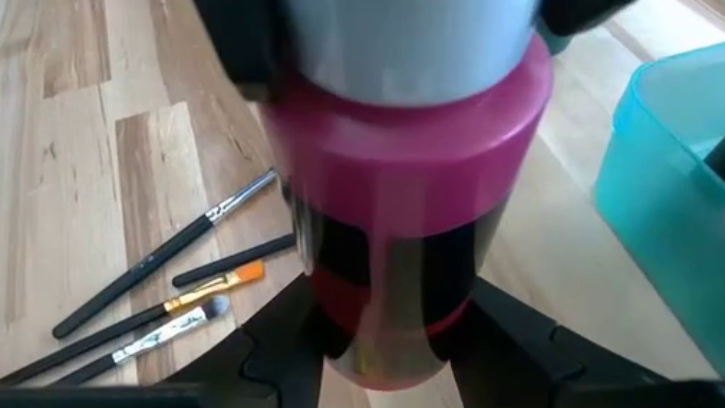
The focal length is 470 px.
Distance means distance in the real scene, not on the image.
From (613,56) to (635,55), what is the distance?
0.013 metres

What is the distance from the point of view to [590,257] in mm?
213

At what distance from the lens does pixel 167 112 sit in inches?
10.84

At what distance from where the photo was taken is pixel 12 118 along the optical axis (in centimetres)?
27.8

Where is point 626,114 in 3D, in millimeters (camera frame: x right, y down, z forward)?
(103, -35, 185)

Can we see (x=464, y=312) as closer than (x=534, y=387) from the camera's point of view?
No

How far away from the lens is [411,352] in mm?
83

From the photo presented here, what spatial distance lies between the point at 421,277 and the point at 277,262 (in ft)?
0.529

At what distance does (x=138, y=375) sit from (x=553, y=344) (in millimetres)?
178

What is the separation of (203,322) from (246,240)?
44 mm

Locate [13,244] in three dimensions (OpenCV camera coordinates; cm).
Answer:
(-17.7, 2.1, 22.7)

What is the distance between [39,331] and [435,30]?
0.233 meters

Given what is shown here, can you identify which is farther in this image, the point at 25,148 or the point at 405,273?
the point at 25,148

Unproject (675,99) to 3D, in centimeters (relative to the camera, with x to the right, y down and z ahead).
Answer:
(13.3, -4.4, 20.2)

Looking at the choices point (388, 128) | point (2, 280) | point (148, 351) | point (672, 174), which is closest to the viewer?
point (388, 128)

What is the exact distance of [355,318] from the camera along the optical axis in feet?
0.244

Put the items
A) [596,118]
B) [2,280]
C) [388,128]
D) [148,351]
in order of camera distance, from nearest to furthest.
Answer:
[388,128]
[148,351]
[2,280]
[596,118]

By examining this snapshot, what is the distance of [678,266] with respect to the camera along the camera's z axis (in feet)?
0.607

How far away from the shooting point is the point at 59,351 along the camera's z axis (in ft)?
0.632

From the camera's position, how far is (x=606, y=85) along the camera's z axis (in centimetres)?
27.4

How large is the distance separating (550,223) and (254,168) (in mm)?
152

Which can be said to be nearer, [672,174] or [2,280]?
[672,174]

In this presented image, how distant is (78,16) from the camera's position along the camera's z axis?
0.337m
